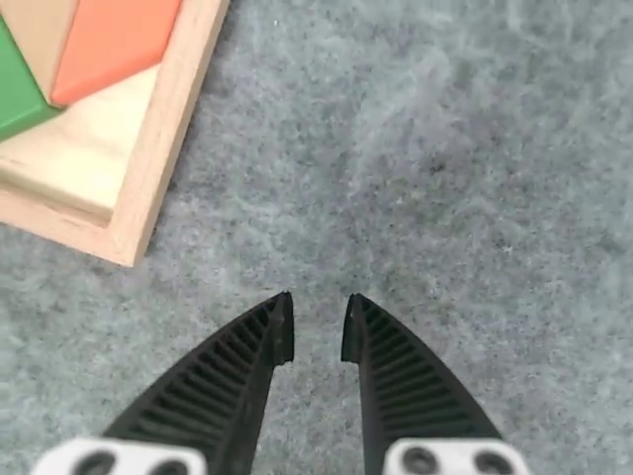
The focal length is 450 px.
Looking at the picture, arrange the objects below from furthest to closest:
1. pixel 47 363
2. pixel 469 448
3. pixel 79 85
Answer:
pixel 47 363 > pixel 79 85 > pixel 469 448

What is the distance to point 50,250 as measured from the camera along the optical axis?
0.466 feet

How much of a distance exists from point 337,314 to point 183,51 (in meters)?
0.092

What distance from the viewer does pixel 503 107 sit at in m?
0.140

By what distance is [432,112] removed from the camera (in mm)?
140

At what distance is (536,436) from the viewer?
0.513 feet

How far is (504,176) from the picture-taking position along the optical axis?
0.144 m

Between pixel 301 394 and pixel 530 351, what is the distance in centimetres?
7.9

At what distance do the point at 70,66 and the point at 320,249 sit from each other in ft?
0.290

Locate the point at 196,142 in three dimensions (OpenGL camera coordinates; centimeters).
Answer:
(-3.6, 2.8, -14.0)

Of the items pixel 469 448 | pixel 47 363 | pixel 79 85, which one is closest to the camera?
pixel 469 448

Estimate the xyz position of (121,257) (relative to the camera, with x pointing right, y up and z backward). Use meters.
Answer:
(-0.056, -0.007, -0.133)

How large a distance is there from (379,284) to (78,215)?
0.095 meters

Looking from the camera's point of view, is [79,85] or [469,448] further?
[79,85]

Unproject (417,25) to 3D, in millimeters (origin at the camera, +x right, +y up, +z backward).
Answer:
(32, 63, -136)

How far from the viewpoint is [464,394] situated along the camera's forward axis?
92mm

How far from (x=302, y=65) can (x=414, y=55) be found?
0.113 feet

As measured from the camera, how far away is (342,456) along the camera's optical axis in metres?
0.153

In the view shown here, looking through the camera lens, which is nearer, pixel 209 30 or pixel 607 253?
pixel 209 30

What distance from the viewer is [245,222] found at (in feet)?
0.468

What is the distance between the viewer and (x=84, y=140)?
135 millimetres

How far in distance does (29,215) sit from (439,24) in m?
0.135
